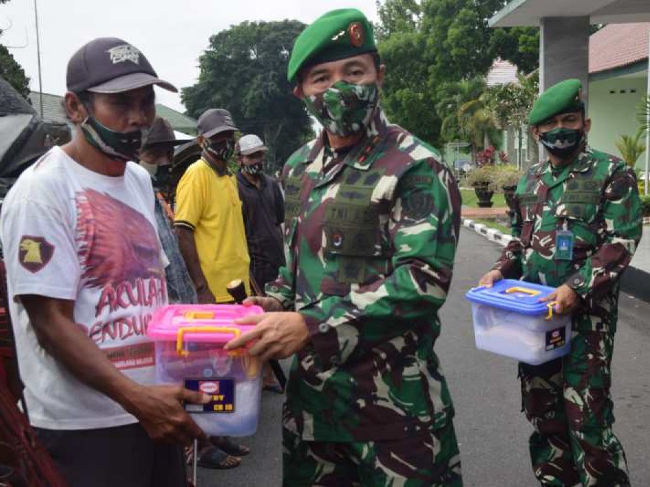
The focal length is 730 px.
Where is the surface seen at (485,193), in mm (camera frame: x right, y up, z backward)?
(4657, 1461, -21241)

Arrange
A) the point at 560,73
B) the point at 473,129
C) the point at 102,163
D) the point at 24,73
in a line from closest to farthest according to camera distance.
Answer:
the point at 102,163, the point at 560,73, the point at 24,73, the point at 473,129

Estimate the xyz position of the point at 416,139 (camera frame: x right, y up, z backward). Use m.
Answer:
(0.26, 0.30, -2.10)

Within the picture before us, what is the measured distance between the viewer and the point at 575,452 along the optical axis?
3141 millimetres

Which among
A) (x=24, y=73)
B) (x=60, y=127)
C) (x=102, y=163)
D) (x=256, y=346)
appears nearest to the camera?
(x=256, y=346)

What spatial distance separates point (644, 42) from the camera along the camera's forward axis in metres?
21.1

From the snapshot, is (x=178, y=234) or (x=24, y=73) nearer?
(x=178, y=234)

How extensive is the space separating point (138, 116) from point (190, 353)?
731mm

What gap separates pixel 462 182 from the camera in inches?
1166

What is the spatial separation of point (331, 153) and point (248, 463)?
2475 mm

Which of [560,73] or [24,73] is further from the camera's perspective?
[24,73]

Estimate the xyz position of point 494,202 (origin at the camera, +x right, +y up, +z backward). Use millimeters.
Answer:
(5310, 1285, -22831)

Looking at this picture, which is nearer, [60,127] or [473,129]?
[60,127]

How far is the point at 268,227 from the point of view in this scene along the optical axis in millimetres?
5416

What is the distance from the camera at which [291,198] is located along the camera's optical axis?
7.67ft

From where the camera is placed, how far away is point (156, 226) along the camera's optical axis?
7.96 ft

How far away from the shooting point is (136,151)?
2165 millimetres

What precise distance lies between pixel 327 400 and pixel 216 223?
2576 millimetres

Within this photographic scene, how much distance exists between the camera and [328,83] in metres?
2.08

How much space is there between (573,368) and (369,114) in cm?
168

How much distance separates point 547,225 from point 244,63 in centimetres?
5917

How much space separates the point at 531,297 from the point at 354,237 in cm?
126

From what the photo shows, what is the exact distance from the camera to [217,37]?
62332 mm
